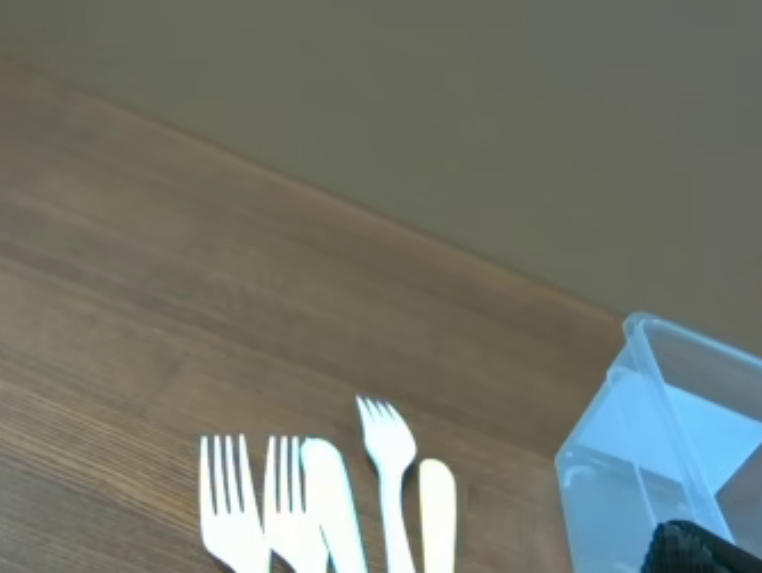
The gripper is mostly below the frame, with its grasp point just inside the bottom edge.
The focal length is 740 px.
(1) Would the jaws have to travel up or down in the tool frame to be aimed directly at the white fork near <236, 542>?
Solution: Shift down.
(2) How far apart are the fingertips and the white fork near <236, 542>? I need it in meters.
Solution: Estimated at 0.221 m.
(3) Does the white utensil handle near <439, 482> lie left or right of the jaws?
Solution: The answer is right.
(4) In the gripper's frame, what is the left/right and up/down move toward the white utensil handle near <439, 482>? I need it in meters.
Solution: Move 0.069 m right and 0.175 m down.
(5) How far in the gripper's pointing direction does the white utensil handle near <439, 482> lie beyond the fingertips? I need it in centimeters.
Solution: Approximately 21.9 cm.
